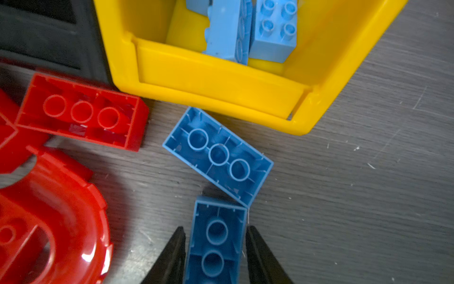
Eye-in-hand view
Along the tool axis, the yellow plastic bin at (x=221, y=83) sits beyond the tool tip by 1.2 inches.
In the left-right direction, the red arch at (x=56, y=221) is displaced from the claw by 3.7 inches to the left.
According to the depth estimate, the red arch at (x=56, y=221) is 3.7 inches from the camera.
